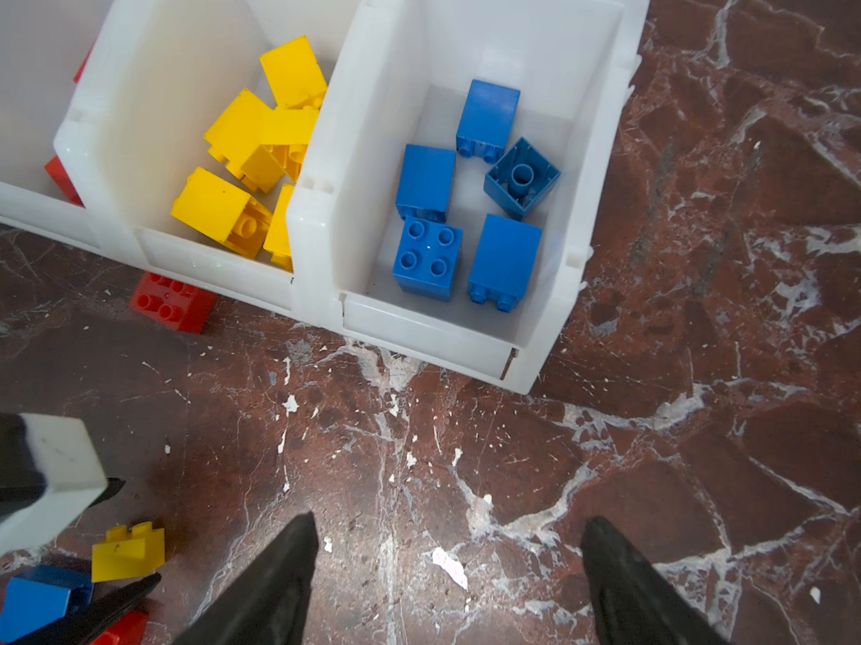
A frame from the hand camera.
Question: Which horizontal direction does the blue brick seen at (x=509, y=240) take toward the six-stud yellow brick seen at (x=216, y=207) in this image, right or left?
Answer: left

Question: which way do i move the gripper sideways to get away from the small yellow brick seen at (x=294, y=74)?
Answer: right

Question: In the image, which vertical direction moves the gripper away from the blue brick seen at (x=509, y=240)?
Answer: down

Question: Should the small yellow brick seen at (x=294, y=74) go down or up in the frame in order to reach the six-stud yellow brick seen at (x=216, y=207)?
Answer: down

